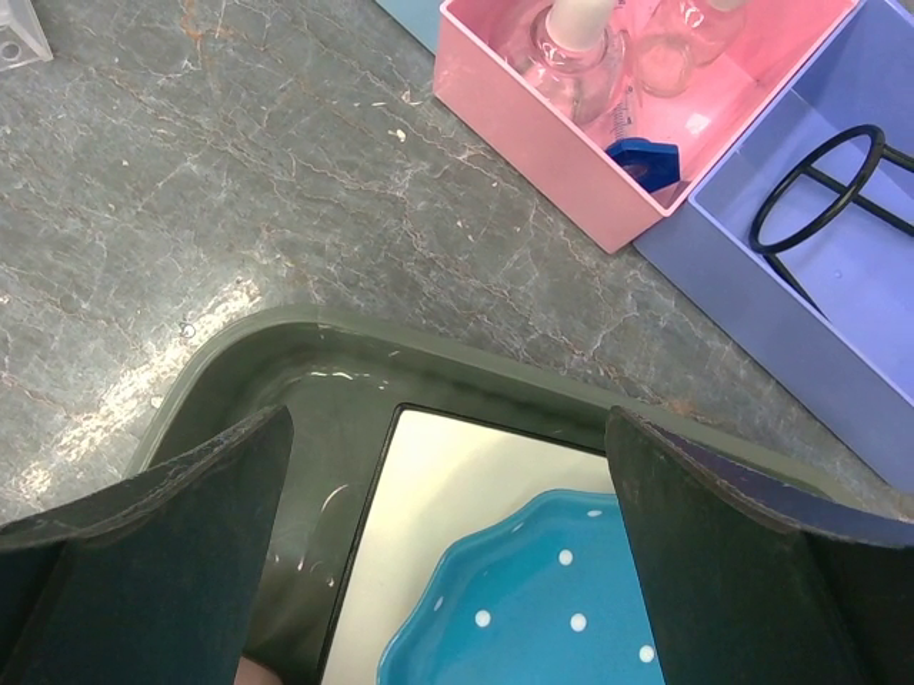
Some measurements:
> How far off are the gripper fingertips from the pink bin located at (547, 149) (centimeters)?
Estimated at 19.7 cm.
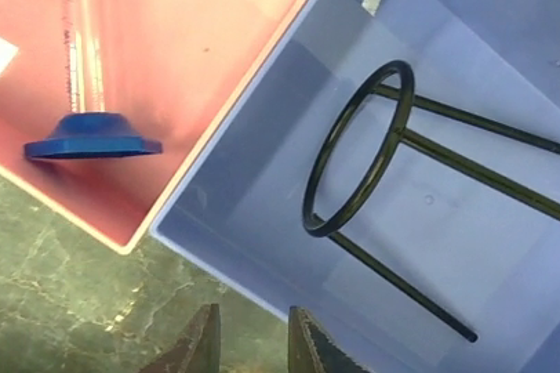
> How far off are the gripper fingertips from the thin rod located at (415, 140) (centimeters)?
Estimated at 9.7 cm.
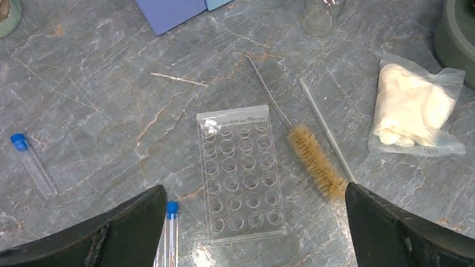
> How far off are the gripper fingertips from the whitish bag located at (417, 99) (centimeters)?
Estimated at 27.2 cm.
